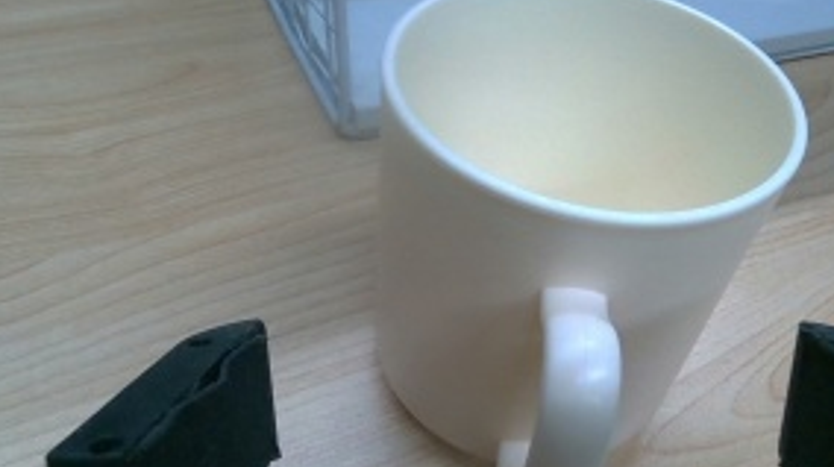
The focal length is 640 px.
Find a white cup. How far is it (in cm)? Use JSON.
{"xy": [594, 121], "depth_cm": 16.9}
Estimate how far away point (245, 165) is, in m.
0.231
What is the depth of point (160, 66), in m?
0.263
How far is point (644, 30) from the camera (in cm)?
15.1
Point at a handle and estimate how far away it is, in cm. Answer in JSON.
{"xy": [553, 465], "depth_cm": 9.9}
